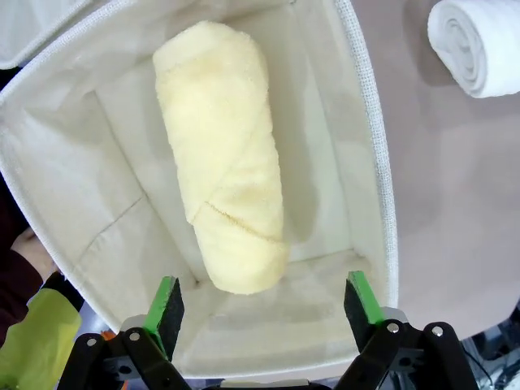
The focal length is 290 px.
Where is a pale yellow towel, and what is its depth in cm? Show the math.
Pixel: (223, 158)
Opposite edges: (176, 164), (277, 151)
Size in pixels = sqrt((277 - 176)^2 + (164 - 151)^2) = 102 px
Actual size ≈ 7.9 cm
Depth = focal length * actual size / size in pixels = 290 * 7.9 / 102 = 22.5 cm
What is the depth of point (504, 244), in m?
0.32
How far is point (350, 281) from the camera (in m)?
0.13
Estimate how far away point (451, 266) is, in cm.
33.7
